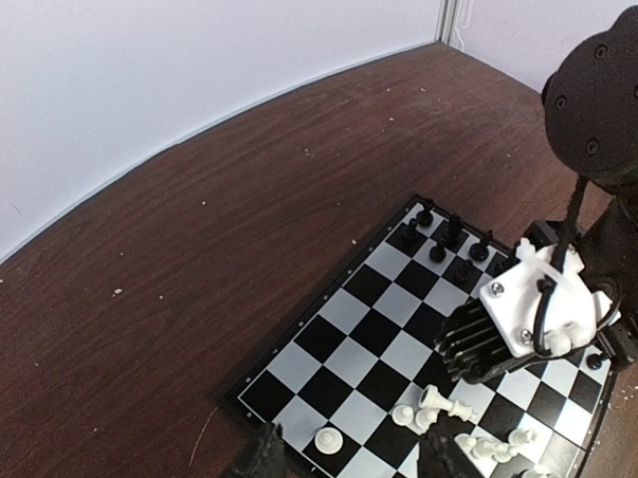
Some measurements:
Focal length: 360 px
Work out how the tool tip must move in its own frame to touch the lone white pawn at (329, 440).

left by 15 mm, down by 130 mm, forward by 94 mm

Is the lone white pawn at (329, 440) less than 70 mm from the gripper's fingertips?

no

